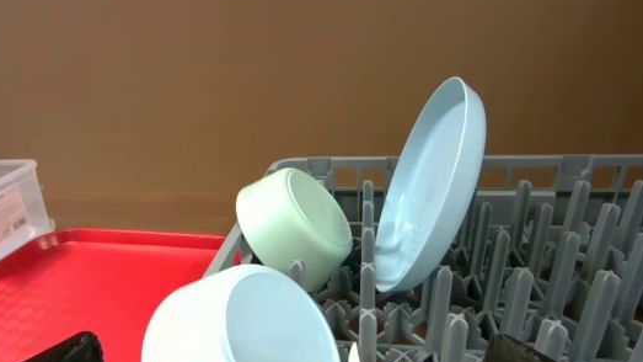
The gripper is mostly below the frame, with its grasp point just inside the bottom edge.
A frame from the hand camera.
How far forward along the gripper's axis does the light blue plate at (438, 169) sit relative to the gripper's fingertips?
The light blue plate at (438, 169) is 27.9 cm ahead.
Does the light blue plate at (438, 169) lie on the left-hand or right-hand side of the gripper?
Right, as far as I can tell.
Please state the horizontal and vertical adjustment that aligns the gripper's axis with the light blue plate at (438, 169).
The sideways and vertical offset from the gripper's axis to the light blue plate at (438, 169) is 13.2 cm right and 5.1 cm down.
